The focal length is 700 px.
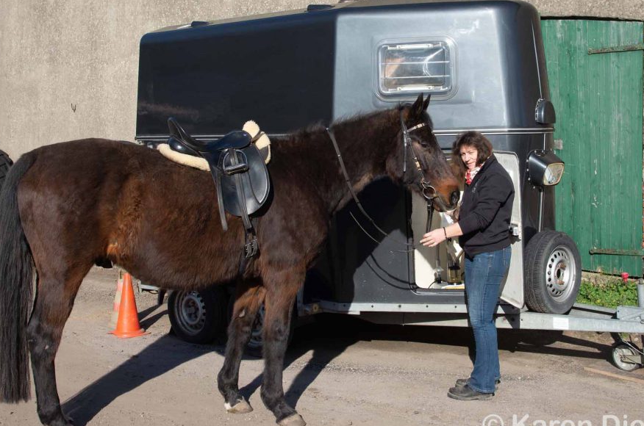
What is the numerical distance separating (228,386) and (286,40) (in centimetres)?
317

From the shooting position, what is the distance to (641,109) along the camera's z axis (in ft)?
26.3

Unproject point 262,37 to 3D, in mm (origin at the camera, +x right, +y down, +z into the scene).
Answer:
(-560, -1667, 6677)

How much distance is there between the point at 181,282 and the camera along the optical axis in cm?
485

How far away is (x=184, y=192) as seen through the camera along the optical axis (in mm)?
4773

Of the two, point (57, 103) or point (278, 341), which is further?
point (57, 103)

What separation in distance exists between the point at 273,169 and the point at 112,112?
970 centimetres

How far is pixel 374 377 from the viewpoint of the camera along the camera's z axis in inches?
238

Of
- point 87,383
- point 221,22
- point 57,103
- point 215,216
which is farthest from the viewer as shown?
point 57,103

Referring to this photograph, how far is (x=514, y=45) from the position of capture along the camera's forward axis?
19.3 feet

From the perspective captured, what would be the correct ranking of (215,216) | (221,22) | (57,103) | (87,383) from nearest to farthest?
(215,216) < (87,383) < (221,22) < (57,103)

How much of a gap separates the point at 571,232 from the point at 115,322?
5460mm

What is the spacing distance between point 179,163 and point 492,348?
273cm

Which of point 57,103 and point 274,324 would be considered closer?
point 274,324

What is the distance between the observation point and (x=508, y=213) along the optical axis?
17.5ft

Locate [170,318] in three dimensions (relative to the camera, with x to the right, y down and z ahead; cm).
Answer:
(-156, 109, 733)

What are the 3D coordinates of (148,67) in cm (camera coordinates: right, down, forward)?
(-189, -158, 769)

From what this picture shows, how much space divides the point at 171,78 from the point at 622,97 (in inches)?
203

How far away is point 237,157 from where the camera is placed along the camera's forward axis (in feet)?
16.1

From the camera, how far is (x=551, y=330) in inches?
285

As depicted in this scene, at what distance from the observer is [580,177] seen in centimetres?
851

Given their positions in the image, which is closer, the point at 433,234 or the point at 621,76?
the point at 433,234

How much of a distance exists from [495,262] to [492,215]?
38 centimetres
